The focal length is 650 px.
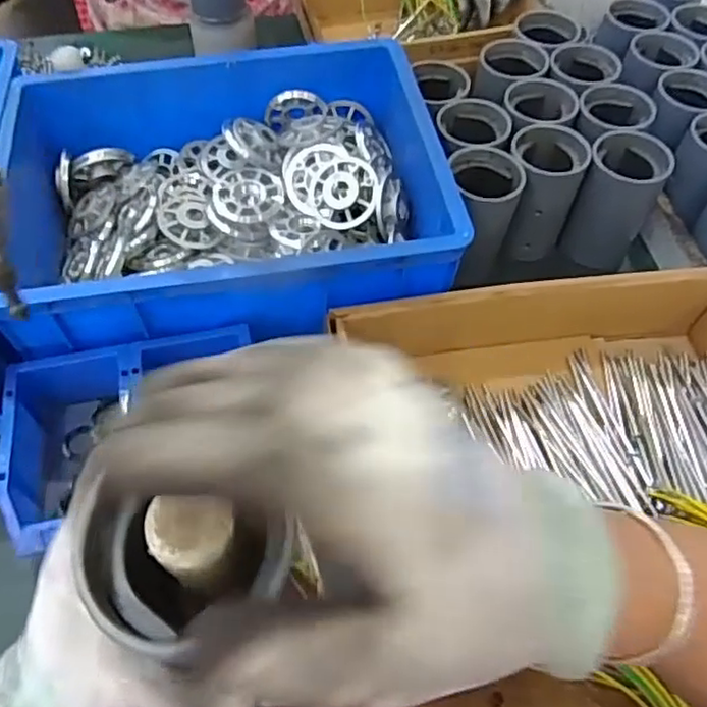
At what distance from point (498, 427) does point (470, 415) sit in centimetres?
2.6

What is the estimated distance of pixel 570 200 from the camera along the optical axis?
2.165 feet

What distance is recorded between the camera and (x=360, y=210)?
2.083 feet

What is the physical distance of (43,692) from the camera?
24.3 cm

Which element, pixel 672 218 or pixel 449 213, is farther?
pixel 672 218

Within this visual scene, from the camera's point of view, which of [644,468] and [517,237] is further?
[517,237]

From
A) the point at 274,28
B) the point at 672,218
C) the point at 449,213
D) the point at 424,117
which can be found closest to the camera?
the point at 449,213

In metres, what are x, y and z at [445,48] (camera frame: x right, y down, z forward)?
(0.113, -0.380, 0.800)

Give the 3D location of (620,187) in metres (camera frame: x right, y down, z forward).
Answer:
(0.253, -0.159, 0.631)

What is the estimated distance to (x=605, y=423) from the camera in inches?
23.04

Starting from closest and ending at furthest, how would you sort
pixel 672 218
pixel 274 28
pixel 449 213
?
pixel 449 213 < pixel 672 218 < pixel 274 28

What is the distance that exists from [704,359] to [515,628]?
520 millimetres

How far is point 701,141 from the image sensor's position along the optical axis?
66.5 centimetres

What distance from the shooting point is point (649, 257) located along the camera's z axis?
2.356 feet

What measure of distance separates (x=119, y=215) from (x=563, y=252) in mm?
485

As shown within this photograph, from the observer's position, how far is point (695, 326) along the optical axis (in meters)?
0.64

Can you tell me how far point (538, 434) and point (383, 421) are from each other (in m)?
0.43

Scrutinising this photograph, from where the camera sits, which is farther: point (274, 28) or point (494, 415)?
point (274, 28)

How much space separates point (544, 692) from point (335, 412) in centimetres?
41.5

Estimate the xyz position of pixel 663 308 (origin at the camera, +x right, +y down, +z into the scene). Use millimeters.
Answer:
(282, -43, 615)

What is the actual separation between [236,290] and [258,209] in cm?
15.0

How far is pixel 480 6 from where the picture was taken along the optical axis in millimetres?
855

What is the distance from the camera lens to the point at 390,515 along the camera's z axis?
6.47 inches
